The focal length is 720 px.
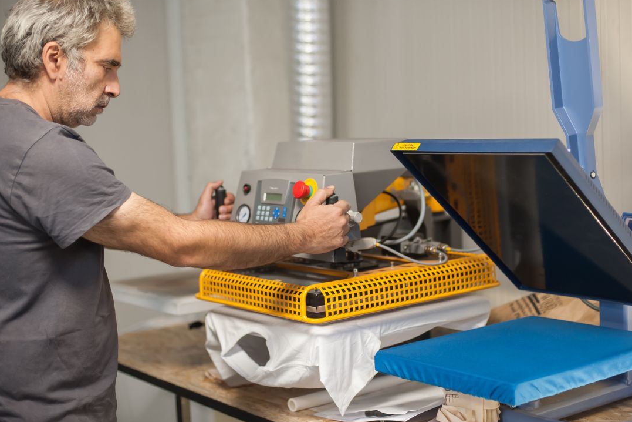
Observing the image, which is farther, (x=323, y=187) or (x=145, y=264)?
(x=145, y=264)

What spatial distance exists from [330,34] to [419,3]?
1.29ft

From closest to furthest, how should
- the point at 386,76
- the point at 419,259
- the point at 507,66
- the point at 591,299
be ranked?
the point at 591,299 → the point at 419,259 → the point at 507,66 → the point at 386,76

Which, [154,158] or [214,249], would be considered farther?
[154,158]

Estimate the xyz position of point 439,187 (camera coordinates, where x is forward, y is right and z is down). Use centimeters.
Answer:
(150, 26, -5)

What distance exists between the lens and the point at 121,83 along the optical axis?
329 centimetres

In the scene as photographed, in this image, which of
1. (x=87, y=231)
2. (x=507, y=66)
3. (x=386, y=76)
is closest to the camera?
(x=87, y=231)

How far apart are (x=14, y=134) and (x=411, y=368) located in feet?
2.74

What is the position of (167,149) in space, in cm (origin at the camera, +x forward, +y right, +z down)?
(342, -70, -29)

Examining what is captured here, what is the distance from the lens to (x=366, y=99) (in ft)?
9.25

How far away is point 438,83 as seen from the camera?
8.27ft

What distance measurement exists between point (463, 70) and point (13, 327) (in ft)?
5.40

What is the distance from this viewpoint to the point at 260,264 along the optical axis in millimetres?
1480

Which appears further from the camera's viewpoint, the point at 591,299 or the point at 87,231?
the point at 591,299

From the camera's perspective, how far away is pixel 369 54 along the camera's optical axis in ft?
9.12

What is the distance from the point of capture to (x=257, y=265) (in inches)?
58.2

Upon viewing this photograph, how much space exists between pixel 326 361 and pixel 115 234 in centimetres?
51

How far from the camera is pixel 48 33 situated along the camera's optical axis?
4.62 feet

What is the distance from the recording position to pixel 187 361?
2.06m

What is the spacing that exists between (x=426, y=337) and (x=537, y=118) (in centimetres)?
79

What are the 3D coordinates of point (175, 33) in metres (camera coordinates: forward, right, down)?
(3.35, -0.65, -0.82)

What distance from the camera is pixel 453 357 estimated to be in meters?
1.31

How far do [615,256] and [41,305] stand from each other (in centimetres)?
109
